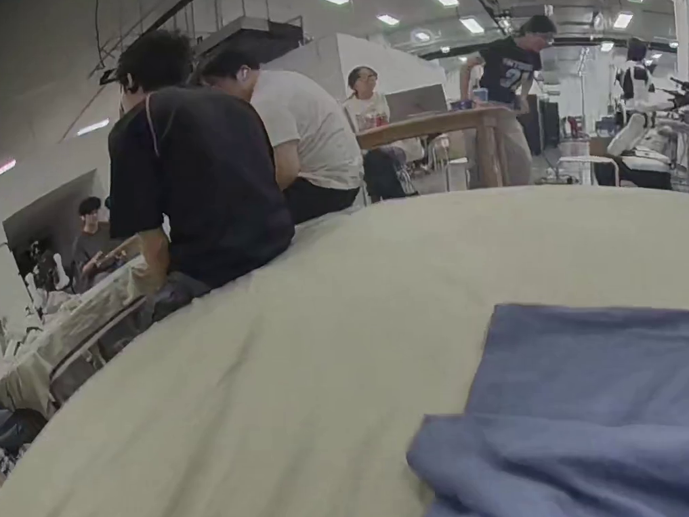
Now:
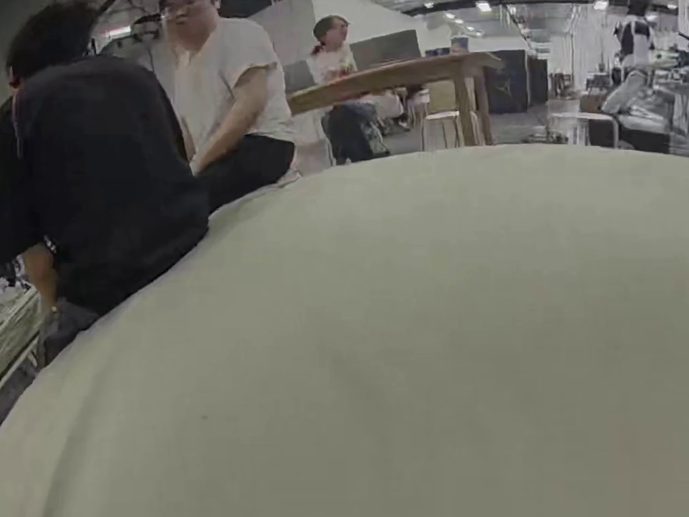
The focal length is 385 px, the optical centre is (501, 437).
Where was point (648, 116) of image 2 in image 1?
[651, 155]
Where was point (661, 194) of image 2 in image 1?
[631, 214]
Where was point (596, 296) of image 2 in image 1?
[579, 257]
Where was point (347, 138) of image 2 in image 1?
[380, 179]
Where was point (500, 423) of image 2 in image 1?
[535, 291]
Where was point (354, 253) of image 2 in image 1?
[440, 245]
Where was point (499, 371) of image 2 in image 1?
[533, 279]
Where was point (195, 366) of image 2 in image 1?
[351, 289]
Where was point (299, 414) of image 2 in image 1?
[436, 295]
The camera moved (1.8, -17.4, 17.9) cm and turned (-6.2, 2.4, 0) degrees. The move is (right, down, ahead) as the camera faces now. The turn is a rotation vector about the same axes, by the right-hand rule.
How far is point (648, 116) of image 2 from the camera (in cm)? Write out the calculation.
Same point in image 1: (651, 155)
Lens distortion: too large to triangulate
Depth by eye ~ 235.8 cm
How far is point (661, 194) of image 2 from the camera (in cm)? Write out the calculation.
Same point in image 1: (631, 214)
Lens distortion: too large to triangulate
Depth by eye ~ 37.0 cm
